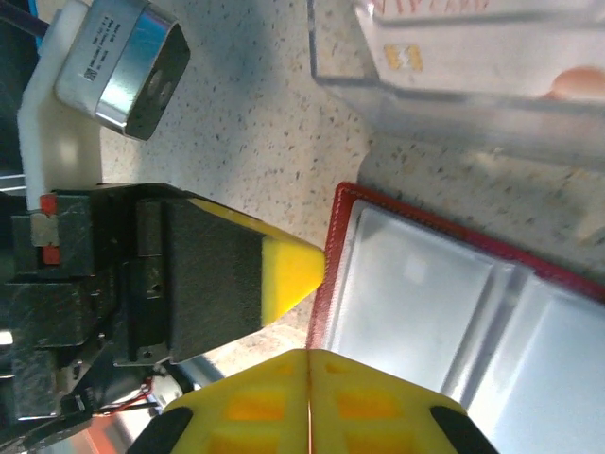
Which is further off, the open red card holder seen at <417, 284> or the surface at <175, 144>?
surface at <175, 144>
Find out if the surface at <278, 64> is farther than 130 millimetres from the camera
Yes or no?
Yes.
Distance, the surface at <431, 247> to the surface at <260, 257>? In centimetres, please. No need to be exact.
6
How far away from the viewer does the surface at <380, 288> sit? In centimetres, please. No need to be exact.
16
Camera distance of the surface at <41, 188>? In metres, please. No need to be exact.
0.11
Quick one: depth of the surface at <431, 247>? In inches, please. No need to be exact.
5
